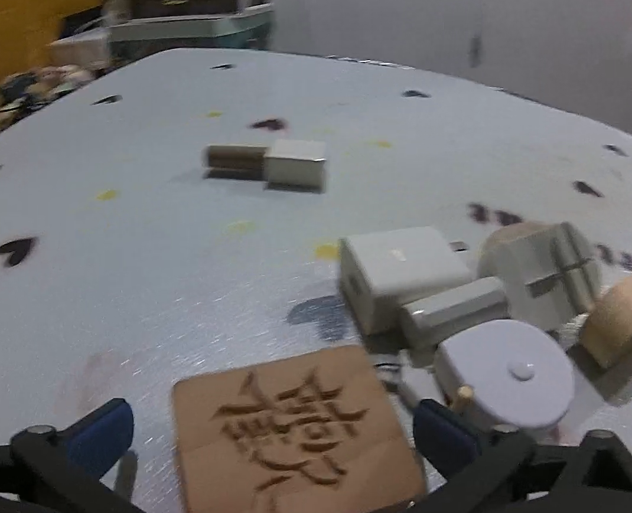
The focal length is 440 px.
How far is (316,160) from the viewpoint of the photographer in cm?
28.0

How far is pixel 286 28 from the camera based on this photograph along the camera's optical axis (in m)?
1.099

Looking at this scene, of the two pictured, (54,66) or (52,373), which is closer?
(52,373)

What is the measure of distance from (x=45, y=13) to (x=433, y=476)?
1.315 m

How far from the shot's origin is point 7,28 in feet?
2.630

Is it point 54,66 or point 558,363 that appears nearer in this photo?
point 558,363

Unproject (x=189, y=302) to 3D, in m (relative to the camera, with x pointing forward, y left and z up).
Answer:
(0.204, 0.060, -0.022)

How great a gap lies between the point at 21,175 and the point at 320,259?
0.266 metres

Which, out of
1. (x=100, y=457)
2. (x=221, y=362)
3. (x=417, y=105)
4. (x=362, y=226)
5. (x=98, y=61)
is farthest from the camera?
(x=98, y=61)

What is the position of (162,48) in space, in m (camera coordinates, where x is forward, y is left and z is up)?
(0.913, 0.345, 0.501)

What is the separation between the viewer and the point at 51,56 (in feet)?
3.172

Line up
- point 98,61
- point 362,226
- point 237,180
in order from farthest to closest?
1. point 98,61
2. point 237,180
3. point 362,226

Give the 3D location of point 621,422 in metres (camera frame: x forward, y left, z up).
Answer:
(0.159, -0.145, -0.072)

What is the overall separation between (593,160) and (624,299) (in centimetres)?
29.2

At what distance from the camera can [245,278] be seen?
0.720 ft

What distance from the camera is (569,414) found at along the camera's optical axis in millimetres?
163

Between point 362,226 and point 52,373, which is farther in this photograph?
point 362,226

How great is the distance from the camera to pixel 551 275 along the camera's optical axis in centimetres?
18.9

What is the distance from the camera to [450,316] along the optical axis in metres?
0.170

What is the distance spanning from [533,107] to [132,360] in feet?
1.769

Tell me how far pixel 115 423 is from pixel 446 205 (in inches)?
9.49

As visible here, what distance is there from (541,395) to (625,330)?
62mm

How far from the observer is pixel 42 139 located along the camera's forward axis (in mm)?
361
